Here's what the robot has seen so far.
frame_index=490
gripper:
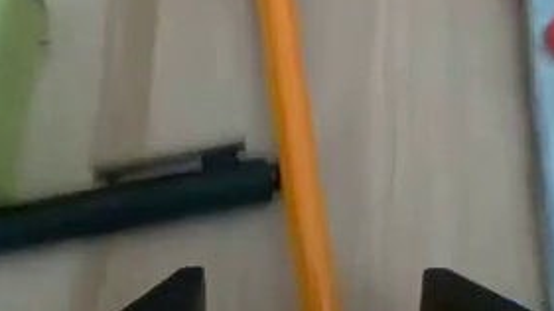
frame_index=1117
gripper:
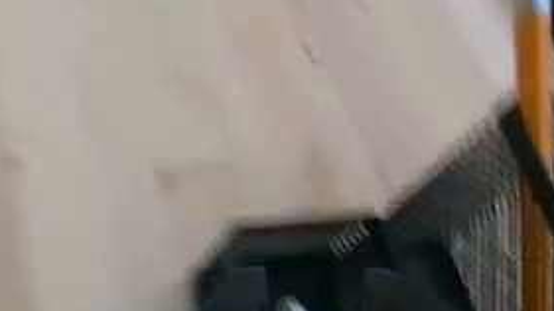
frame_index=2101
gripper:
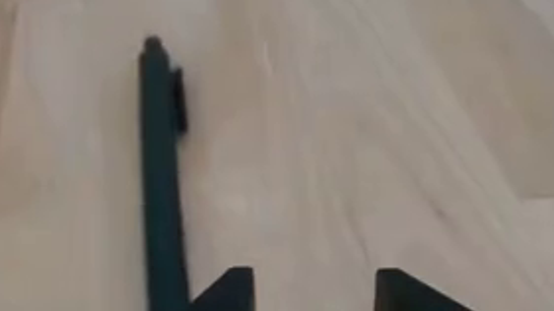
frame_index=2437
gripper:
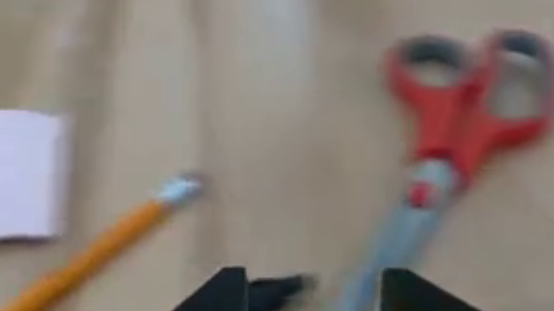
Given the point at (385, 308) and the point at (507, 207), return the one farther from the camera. the point at (507, 207)
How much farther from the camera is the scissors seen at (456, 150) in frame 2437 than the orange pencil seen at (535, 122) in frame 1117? 3.5in
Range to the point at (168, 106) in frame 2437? around 11.3in
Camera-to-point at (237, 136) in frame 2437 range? around 10.6in
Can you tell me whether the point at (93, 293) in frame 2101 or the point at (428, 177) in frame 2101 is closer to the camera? the point at (93, 293) in frame 2101
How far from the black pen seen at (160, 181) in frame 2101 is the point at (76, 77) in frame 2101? around 2.3in
